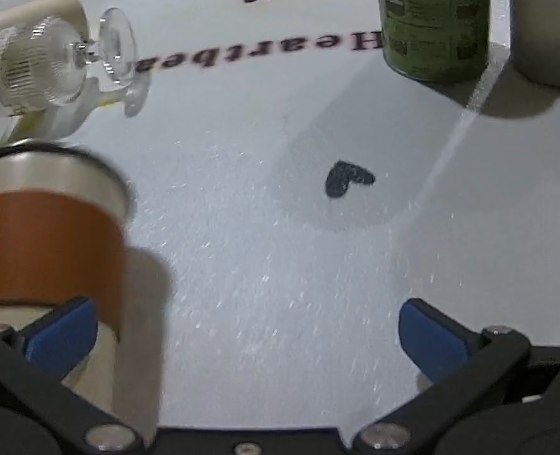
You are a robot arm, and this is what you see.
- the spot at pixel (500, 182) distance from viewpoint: 210 millimeters
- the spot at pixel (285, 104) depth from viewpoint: 279 millimeters
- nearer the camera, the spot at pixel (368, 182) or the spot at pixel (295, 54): The spot at pixel (368, 182)
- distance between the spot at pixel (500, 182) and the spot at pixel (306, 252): 101 millimeters
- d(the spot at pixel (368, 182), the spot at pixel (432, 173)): 33 millimeters
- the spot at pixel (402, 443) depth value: 59 millimeters
